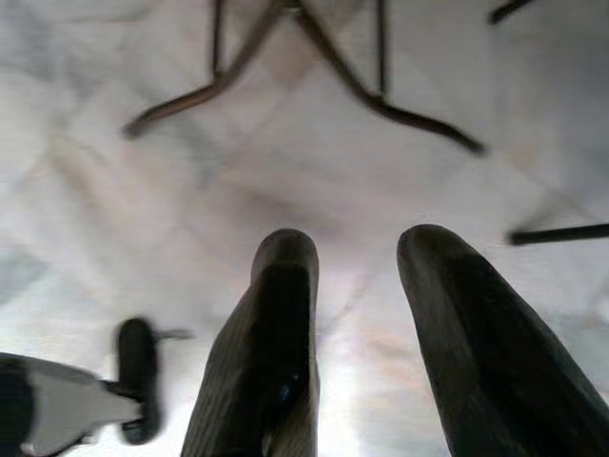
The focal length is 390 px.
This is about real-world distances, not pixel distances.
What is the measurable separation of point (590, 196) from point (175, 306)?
0.884 metres

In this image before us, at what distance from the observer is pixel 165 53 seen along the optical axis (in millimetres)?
808

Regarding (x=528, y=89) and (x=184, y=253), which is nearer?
(x=184, y=253)

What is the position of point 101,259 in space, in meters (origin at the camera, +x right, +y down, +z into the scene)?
(-0.354, 0.059, 0.665)

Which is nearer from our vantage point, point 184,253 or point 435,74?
point 184,253

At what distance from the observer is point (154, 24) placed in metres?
0.826

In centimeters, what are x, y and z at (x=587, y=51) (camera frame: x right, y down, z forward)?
(65.0, -39.9, 87.3)

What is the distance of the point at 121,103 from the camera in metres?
0.783

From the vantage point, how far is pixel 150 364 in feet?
2.029

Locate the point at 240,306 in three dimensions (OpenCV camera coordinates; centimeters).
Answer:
(-1.2, 1.5, 7.0)

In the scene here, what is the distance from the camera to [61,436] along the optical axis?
36.9 cm

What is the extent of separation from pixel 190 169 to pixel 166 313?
262mm

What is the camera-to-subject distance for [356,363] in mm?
665

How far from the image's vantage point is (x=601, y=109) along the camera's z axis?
860 millimetres

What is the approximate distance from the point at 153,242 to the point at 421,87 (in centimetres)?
62.8

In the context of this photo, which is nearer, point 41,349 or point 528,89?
point 41,349

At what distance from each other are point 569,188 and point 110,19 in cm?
106.6

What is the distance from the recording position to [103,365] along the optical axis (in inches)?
25.07

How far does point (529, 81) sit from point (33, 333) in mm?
1109

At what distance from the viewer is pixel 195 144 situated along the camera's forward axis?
2.387ft

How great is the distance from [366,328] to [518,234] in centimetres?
37.5
